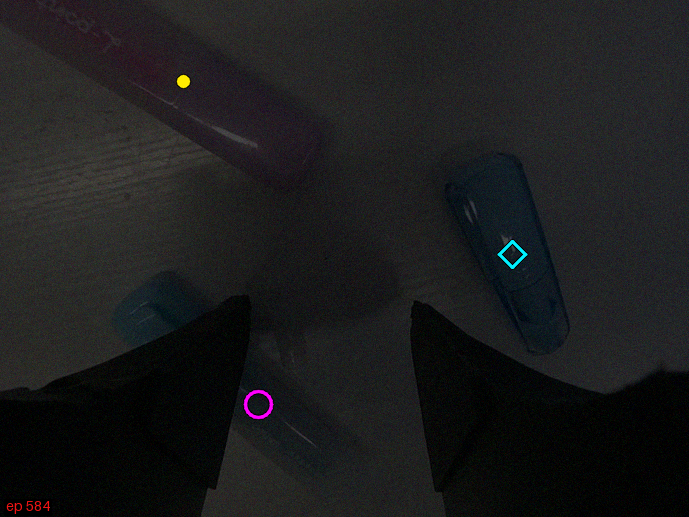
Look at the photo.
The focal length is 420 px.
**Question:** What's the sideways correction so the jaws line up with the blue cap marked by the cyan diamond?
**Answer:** 6.5 centimetres right

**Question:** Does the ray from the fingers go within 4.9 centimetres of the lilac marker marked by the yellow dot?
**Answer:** No

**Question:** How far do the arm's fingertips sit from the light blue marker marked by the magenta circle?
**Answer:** ~4.3 centimetres

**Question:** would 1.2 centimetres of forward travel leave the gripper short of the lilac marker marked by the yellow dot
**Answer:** Yes

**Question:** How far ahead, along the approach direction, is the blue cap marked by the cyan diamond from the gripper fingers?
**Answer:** ~1.6 centimetres

